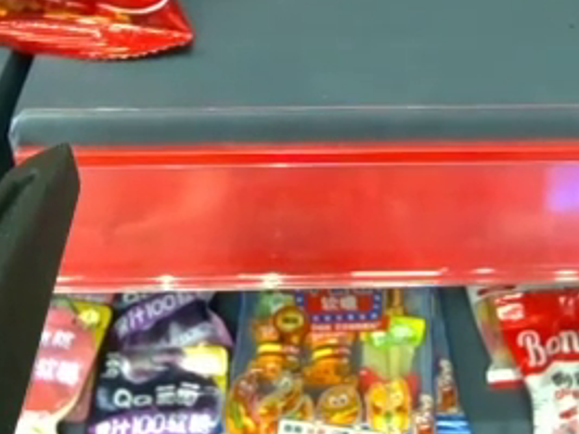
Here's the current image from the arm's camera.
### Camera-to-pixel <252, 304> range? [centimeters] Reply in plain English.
Maybe 57 cm.

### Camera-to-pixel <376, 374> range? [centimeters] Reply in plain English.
Maybe 53 cm.

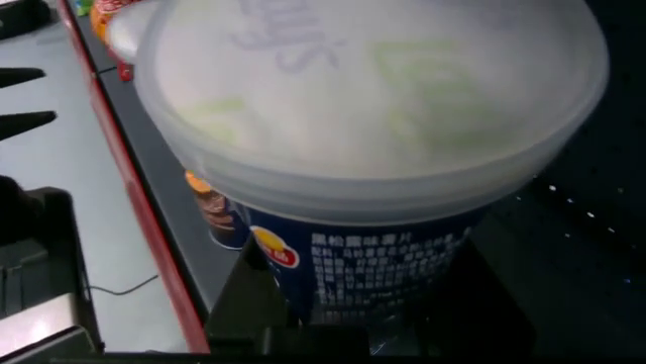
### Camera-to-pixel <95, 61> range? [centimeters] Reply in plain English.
Maybe 52 cm.

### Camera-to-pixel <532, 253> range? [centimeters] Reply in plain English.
Maybe 33 cm.

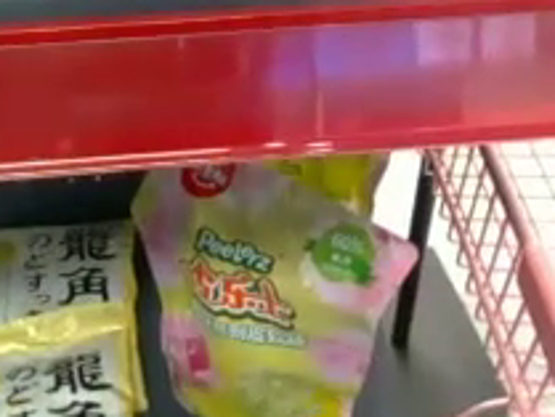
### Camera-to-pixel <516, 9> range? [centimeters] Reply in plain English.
Maybe 24 cm.

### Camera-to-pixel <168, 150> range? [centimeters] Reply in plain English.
Maybe 25 cm.

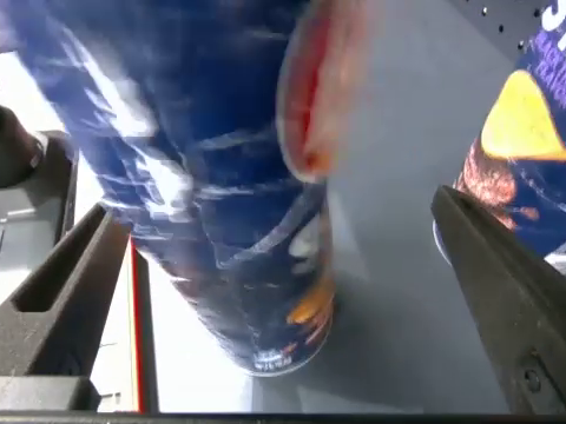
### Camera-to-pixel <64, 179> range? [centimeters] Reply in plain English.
Maybe 46 cm.

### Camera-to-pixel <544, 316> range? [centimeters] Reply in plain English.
Maybe 8 cm.

